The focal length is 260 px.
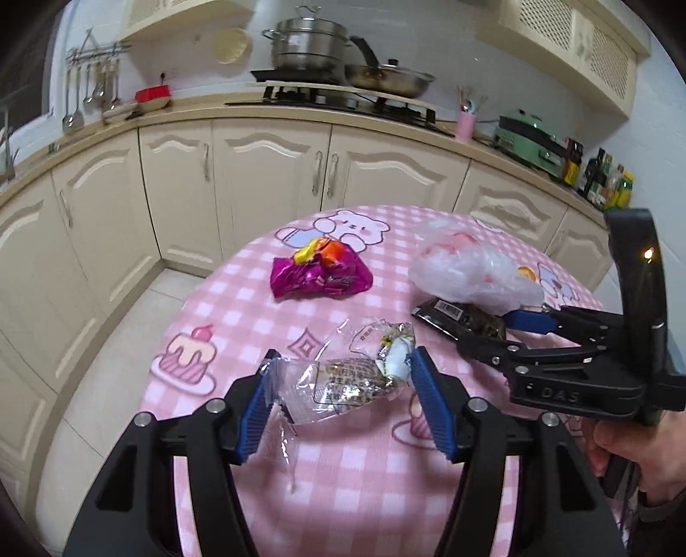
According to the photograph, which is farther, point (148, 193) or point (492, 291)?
point (148, 193)

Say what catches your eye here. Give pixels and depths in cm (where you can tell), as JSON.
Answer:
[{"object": "clear crumpled snack wrapper", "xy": [347, 377]}, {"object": "black packet", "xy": [454, 317], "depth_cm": 18.8}, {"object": "magenta foil wrapper", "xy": [320, 274], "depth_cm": 19.0}, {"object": "pink checked tablecloth", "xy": [240, 309], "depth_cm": 17.8}, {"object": "floor", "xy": [99, 369]}]

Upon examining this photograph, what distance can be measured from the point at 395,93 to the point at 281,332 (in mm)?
879

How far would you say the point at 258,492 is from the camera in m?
0.093

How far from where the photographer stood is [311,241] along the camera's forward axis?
19.8 cm

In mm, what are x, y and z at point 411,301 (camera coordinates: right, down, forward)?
(55, 12, 213)

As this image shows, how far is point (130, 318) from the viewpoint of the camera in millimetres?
885

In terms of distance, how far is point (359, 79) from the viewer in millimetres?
678

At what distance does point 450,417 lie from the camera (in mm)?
71

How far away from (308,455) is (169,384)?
0.090 meters

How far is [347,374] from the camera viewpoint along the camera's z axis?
107 mm

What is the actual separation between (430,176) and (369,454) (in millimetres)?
737

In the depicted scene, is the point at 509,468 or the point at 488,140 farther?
the point at 488,140

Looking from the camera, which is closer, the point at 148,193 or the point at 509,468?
the point at 509,468

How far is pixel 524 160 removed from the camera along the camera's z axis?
27.40 inches

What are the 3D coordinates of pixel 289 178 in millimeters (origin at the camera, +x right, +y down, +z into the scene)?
(-173, -335, 760)

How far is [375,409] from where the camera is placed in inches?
5.50

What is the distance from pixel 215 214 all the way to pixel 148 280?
1.819 feet
